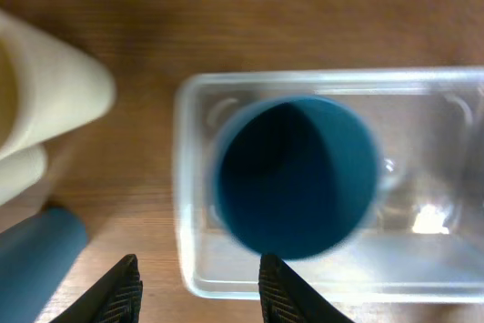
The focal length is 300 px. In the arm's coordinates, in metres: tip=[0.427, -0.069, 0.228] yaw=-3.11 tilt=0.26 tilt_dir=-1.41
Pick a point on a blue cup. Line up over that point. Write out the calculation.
Blue cup: pixel (296, 173)
Where the gripper would land: (208, 153)
Gap right in the picture ≈ 0.079 m
Gap up in the picture ≈ -0.007 m
Picture right, in the arm's axes = (cos(yaw), sin(yaw)) = (cos(-3.11), sin(-3.11)) = (-1.000, -0.032)
Picture up, in the arm's axes = (-sin(yaw), cos(yaw)) = (0.032, -1.000)
Move = gap right * picture right + gap up * picture up = 0.079 * (-1.000, -0.032) + (-0.007) * (0.032, -1.000) = (-0.079, 0.004) m
New position = tip + move = (0.427, -0.069) + (-0.079, 0.004) = (0.348, -0.065) m
Length of the move = sqrt((-0.079)^2 + 0.004^2) = 0.079 m
Already lined up (within 0.02 m)? 0.079 >= 0.02, so no
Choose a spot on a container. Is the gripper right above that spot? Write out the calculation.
Container: pixel (415, 258)
Where the gripper would land: (208, 153)
Gap right in the picture ≈ 0.210 m
Gap up in the picture ≈ -0.098 m
Picture right, in the arm's axes = (cos(yaw), sin(yaw)) = (cos(-3.11), sin(-3.11)) = (-1.000, -0.032)
Picture up, in the arm's axes = (-sin(yaw), cos(yaw)) = (0.032, -1.000)
Move = gap right * picture right + gap up * picture up = 0.210 * (-1.000, -0.032) + (-0.098) * (0.032, -1.000) = (-0.213, 0.091) m
New position = tip + move = (0.427, -0.069) + (-0.213, 0.091) = (0.214, 0.022) m
Length of the move = sqrt((-0.213)^2 + 0.091^2) = 0.232 m
Lined up (within 0.02 m)? 0.232 >= 0.02, so no
